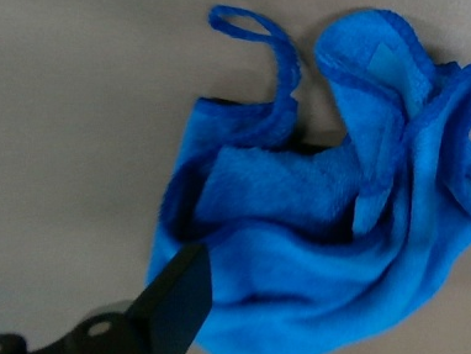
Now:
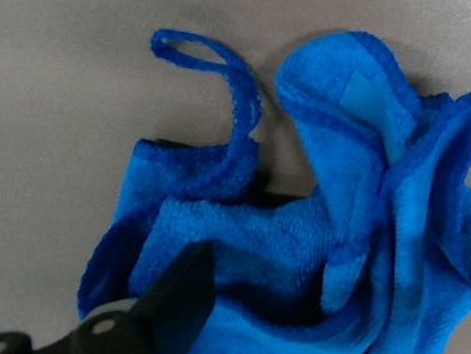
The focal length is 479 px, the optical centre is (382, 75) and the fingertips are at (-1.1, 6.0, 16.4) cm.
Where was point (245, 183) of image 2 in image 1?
[287, 134]
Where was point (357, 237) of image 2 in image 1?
[383, 174]
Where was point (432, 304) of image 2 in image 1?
[440, 235]
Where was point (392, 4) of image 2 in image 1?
out of view
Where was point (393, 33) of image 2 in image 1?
[412, 11]
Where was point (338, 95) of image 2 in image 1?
[366, 62]
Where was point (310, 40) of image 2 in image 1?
[343, 16]
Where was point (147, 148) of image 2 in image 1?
[206, 105]
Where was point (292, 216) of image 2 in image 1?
[329, 160]
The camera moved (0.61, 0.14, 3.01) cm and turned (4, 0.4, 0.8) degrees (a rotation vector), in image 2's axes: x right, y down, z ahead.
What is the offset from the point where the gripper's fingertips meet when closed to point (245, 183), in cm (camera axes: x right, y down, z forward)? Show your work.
In image 1: (287, 134)
Lens distortion: small
With the camera's turn undone = (287, 134) rotated by (-4, -0.4, -0.8) degrees = (284, 170)
Shift in x = 284 - 245 = 39 px
Pixels from centre = 284 - 382 = -98 px
Depth = (focal length * move right - pixels from centre * move ahead) / shift = (479 * 0.61 - (-98) * 3.01) / 39 = (292.19 - (-294.98)) / 39 = 587.17 / 39 = 15.1 cm
Right of the camera = (x - centre x) * depth / focal length = (245 - 382) * 15.1 / 479 = -4.3 cm
Down from the camera = (y - centre y) * depth / focal length = (183 - 75) * 15.1 / 479 = 3.4 cm
From the fingertips = (right, down, depth) - fingertips = (-4.3, 3.4, 15.1) - (-1.1, 6.0, 16.4) = (-3.2, -2.6, -1.3) cm
Between the fingers? no
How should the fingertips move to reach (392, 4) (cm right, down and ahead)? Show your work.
In image 1: out of view, so can't triangulate
Depth by eye: about 15.7 cm
Right of the camera = (x - centre x) * depth / focal length = (392 - 382) * 15.7 / 479 = 0.3 cm
Down from the camera = (y - centre y) * depth / focal length = (4 - 75) * 15.7 / 479 = -2.3 cm
From the fingertips = (right, down, depth) - fingertips = (0.3, -2.3, 15.7) - (-1.1, 6.0, 16.4) = (1.4, -8.3, -0.7) cm
Between the fingers? no
